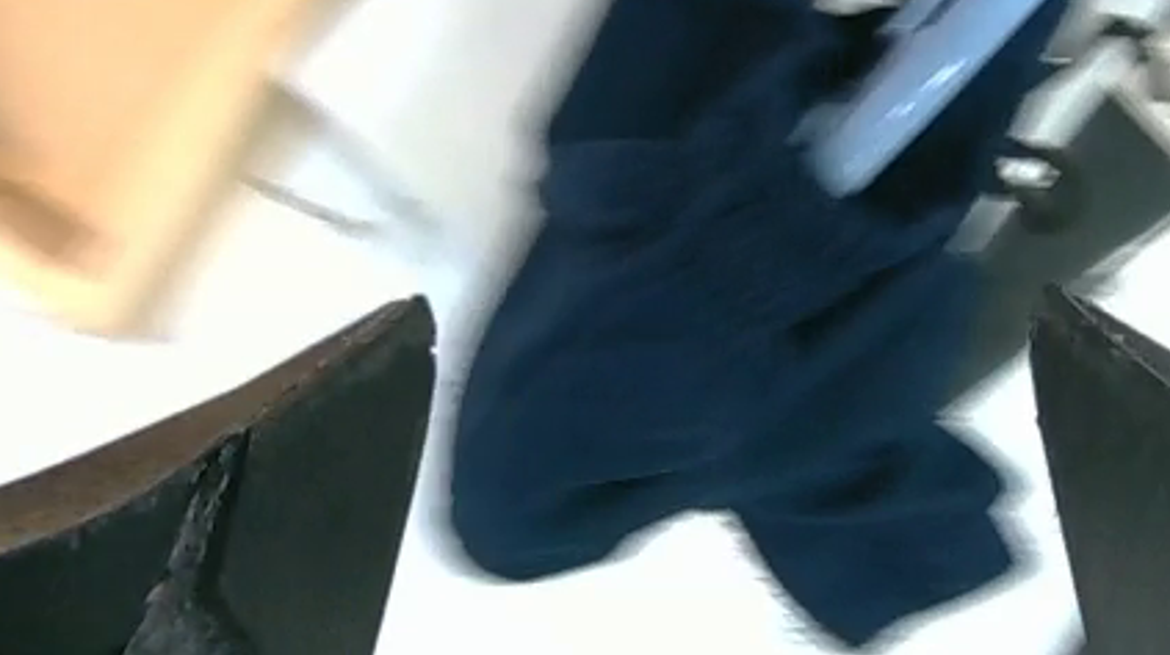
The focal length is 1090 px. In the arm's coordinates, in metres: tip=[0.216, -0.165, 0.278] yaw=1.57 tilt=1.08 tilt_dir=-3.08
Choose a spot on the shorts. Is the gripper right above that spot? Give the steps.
Shorts: pixel (728, 319)
Spot straight below the gripper: (770, 341)
Gap right in the image ~ -0.008 m
Gap up in the image ~ 0.004 m
Image right, in the arm's axes = (cos(yaw), sin(yaw)) = (cos(1.57), sin(1.57)) = (0.001, 1.000)
Image up, in the arm's axes = (-sin(yaw), cos(yaw)) = (-1.000, 0.001)
Move = gap right * image right + gap up * image up = -0.008 * (0.001, 1.000) + 0.004 * (-1.000, 0.001) = (-0.004, -0.008) m
Target = tip + move = (0.216, -0.165) + (-0.004, -0.008) = (0.212, -0.173) m
Distance to move = sqrt((-0.004)**2 + (-0.008)**2) = 0.009 m
Lined up (within 0.02 m)? 0.009 < 0.02, so yes
